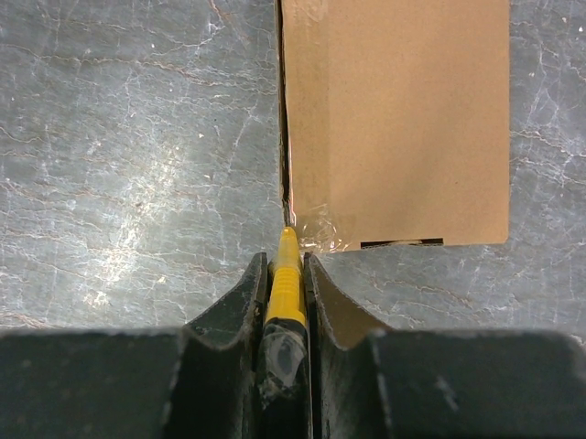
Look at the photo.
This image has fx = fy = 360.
The vector from the surface at (136, 297) to the surface at (547, 158) has a length of 29.2 cm.
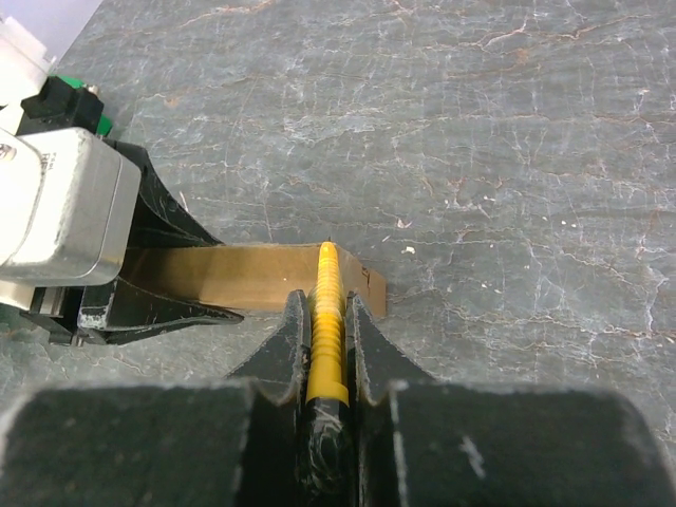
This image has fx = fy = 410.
The vector from the surface at (322, 368) to the surface at (616, 89) has a length of 37.2 cm.
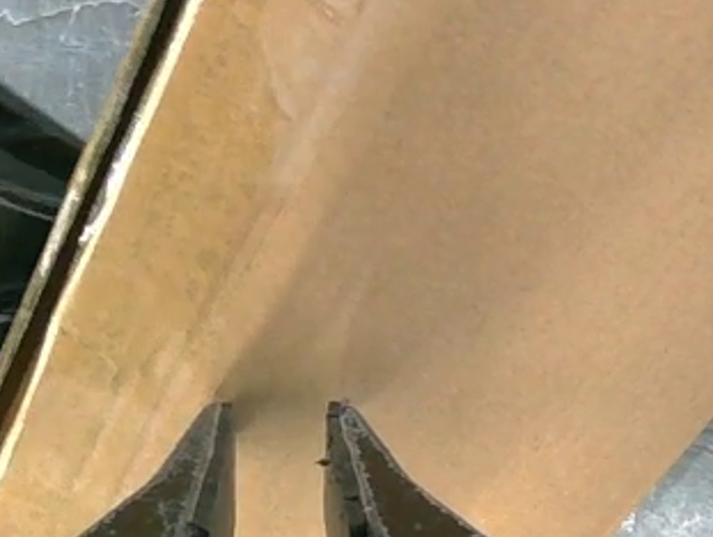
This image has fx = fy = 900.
The vector from the surface at (659, 441) to the surface at (312, 439) has a length of 8.0 cm.
